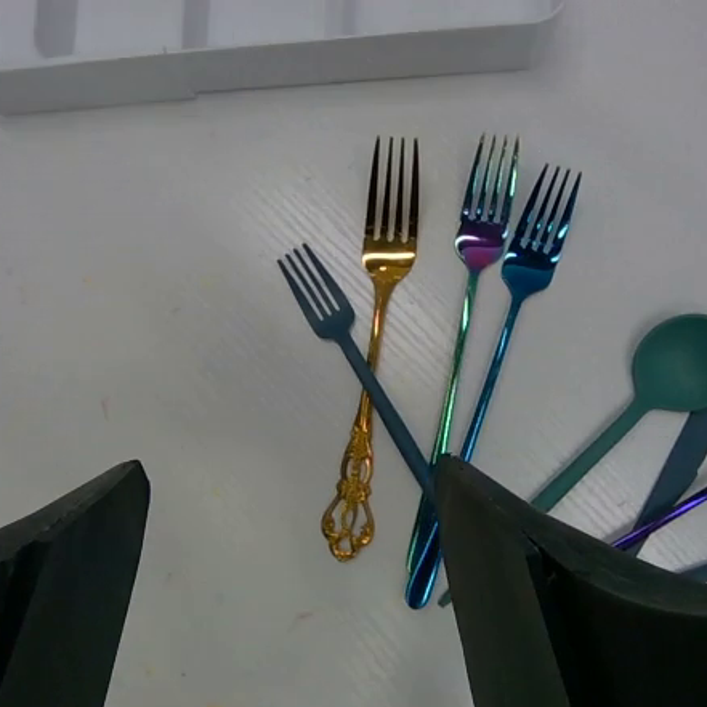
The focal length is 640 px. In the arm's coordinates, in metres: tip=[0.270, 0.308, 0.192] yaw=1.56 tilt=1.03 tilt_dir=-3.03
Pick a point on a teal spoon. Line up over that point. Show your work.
Teal spoon: at (688, 361)
Going straight down, the gripper lands at: (371, 477)
Offset right in the picture ~ 0.141 m
Offset up in the picture ~ 0.049 m
Picture right, in the arm's axes = (cos(yaw), sin(yaw)) = (cos(1.56), sin(1.56)) = (0.011, 1.000)
Picture up, in the arm's axes = (-sin(yaw), cos(yaw)) = (-1.000, 0.011)
Move = offset right * picture right + offset up * picture up = 0.141 * (0.011, 1.000) + 0.049 * (-1.000, 0.011) = (-0.047, 0.142) m
Goal = tip + move = (0.270, 0.308) + (-0.047, 0.142) = (0.223, 0.450) m
Length of the move = sqrt((-0.047)**2 + 0.142**2) = 0.150 m
Lined up before the move (within 0.02 m)? 0.150 >= 0.02, so no
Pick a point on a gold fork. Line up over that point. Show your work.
Gold fork: at (390, 247)
Going straight down, the gripper lands at: (371, 477)
Offset right in the picture ~ 0.013 m
Offset up in the picture ~ 0.112 m
Picture right, in the arm's axes = (cos(yaw), sin(yaw)) = (cos(1.56), sin(1.56)) = (0.011, 1.000)
Picture up, in the arm's axes = (-sin(yaw), cos(yaw)) = (-1.000, 0.011)
Move = offset right * picture right + offset up * picture up = 0.013 * (0.011, 1.000) + 0.112 * (-1.000, 0.011) = (-0.112, 0.014) m
Goal = tip + move = (0.270, 0.308) + (-0.112, 0.014) = (0.158, 0.322) m
Length of the move = sqrt((-0.112)**2 + 0.014**2) = 0.113 m
Lined up before the move (within 0.02 m)? 0.113 >= 0.02, so no
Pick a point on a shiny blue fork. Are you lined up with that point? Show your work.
Shiny blue fork: at (531, 257)
Going straight down, the gripper lands at: (371, 477)
Offset right in the picture ~ 0.079 m
Offset up in the picture ~ 0.103 m
Picture right, in the arm's axes = (cos(yaw), sin(yaw)) = (cos(1.56), sin(1.56)) = (0.011, 1.000)
Picture up, in the arm's axes = (-sin(yaw), cos(yaw)) = (-1.000, 0.011)
Move = offset right * picture right + offset up * picture up = 0.079 * (0.011, 1.000) + 0.103 * (-1.000, 0.011) = (-0.102, 0.080) m
Goal = tip + move = (0.270, 0.308) + (-0.102, 0.080) = (0.168, 0.388) m
Length of the move = sqrt((-0.102)**2 + 0.080**2) = 0.130 m
Lined up (within 0.02 m)? 0.130 >= 0.02, so no
